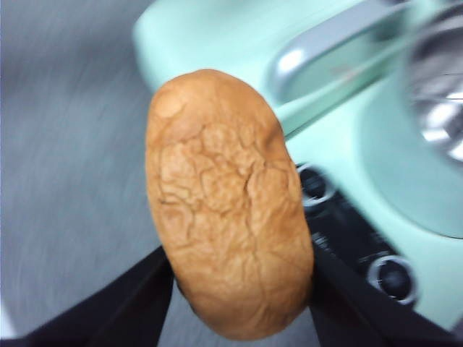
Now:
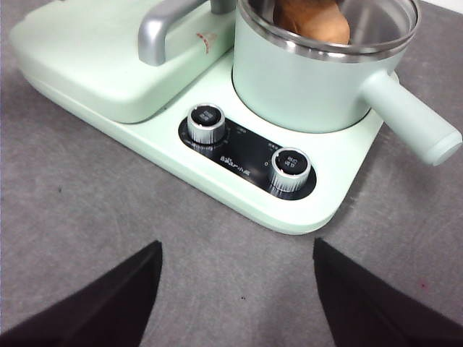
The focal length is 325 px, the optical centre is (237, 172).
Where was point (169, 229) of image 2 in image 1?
hidden
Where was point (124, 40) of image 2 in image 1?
[249, 59]
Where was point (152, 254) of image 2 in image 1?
on the gripper
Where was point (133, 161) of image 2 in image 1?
hidden
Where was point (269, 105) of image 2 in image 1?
[394, 188]
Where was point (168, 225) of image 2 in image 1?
hidden
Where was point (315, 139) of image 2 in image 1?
[437, 244]
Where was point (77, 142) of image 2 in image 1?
hidden
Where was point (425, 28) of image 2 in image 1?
out of view
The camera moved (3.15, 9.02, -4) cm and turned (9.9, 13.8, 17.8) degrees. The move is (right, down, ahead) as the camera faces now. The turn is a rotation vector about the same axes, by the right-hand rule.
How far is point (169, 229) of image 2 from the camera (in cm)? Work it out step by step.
Same point in image 1: hidden, so can't triangulate
Depth ≈ 30.1 cm
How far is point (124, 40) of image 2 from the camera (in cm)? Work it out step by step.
Same point in image 1: (249, 59)
Lens distortion: small
Corrected for the turn = (249, 59) rotated by (-9.9, -13.8, -17.8) degrees = (146, 130)
Parallax in y = 130 - 40 = 90 px
Pixels from centre = 130 - 172 = -42 px
Depth = (focal length · move down - pixels from centre · move ahead) / parallax = (325 · 9.02 - (-42) · (-4)) / 90 = (2931.5 - 168) / 90 = 2763.5 / 90 = 30.7 cm
